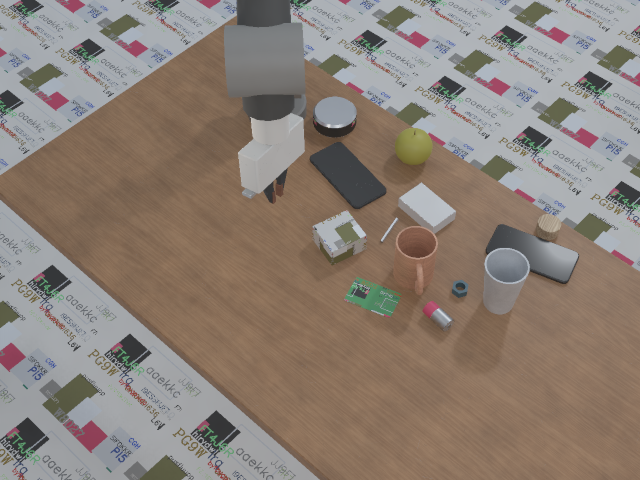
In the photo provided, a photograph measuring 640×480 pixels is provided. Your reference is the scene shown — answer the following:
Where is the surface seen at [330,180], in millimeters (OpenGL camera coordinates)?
(20, 111, -1829)

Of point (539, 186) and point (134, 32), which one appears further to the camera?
point (134, 32)

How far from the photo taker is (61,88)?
3.214 metres

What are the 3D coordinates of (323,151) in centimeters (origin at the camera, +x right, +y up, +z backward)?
(0.7, 16.9, -187.2)

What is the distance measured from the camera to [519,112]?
10.254ft

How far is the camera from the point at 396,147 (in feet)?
6.014

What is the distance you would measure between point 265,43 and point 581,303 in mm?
775

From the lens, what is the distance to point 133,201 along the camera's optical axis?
1.813m

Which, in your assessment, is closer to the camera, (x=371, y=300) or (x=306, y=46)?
(x=371, y=300)

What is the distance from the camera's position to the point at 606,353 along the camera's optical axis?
1607 mm

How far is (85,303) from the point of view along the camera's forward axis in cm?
270.1

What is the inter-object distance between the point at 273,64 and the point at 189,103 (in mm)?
797

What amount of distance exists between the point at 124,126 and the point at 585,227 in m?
1.482

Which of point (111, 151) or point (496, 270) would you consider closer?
point (496, 270)

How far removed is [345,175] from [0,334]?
4.173 feet

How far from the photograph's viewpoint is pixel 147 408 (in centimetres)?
250.4

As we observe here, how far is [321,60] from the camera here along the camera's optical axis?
328.2 cm
